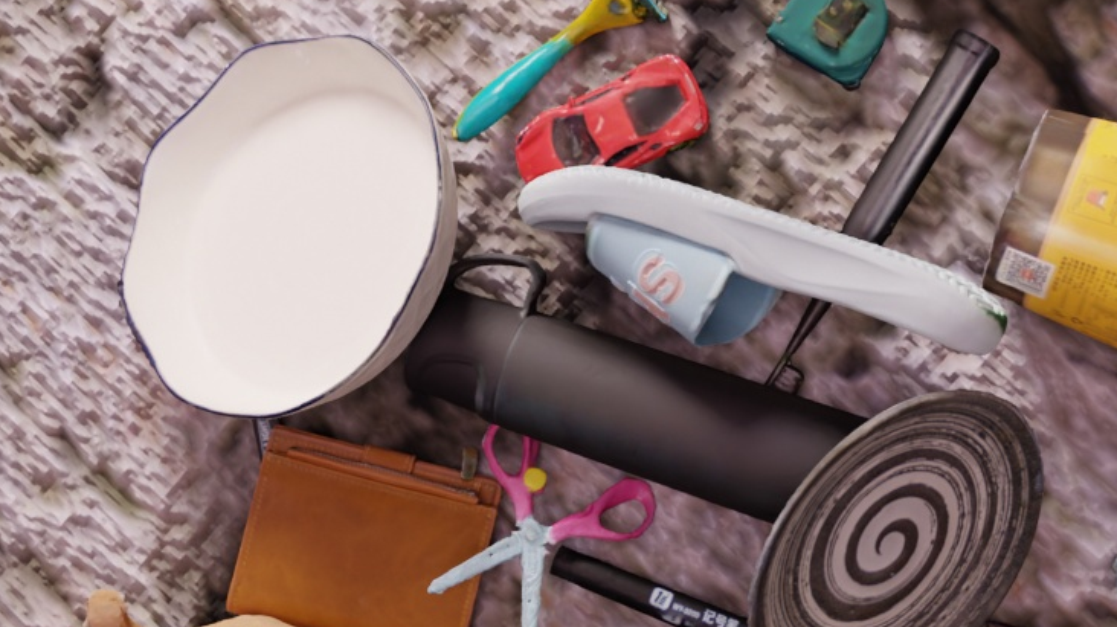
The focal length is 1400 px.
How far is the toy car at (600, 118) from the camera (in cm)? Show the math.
Edge pixels: (518, 174), (699, 86)
True size ≈ 10.7 cm
Size in the image = √((699 − 518)² + (174 − 86)²) = 201 px
Distance = focal length × true size / size in the image = 1400 × 10.7 / 201 = 74.5 cm
